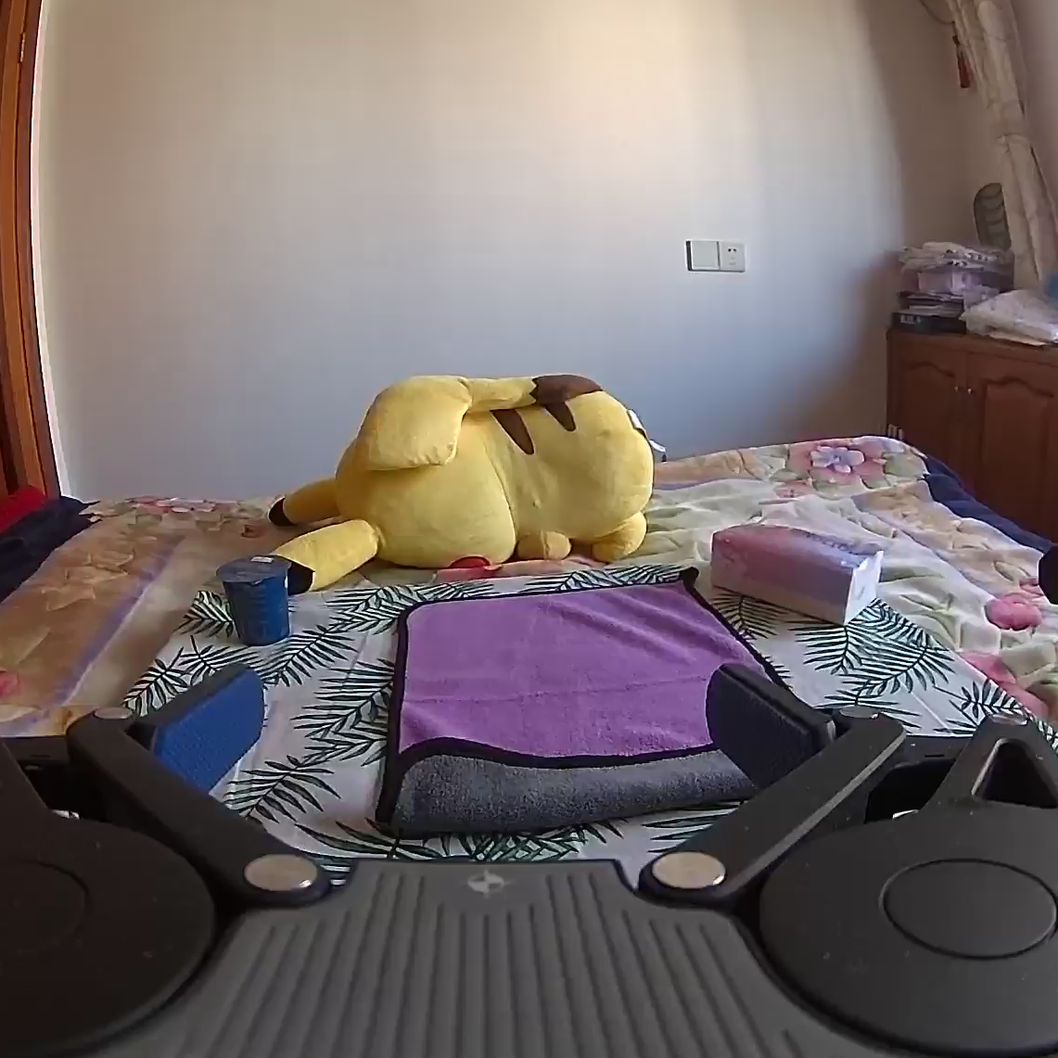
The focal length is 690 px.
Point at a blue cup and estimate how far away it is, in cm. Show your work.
Location: (257, 601)
Edge pixels: (252, 557), (271, 643)
Size in pixels = √((271 − 252)² + (643 − 557)²) = 88 px
True size ≈ 8.1 cm
Depth = focal length × true size / size in pixels = 690 × 8.1 / 88 = 63.5 cm
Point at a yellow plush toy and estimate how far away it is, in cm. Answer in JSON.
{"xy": [493, 480], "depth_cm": 81.3}
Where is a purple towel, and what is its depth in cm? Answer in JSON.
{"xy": [558, 666], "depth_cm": 53.7}
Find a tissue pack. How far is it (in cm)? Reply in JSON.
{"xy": [799, 573], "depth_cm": 59.5}
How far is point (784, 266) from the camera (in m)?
1.78
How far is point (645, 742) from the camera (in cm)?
42.7
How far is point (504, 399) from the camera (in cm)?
83.3
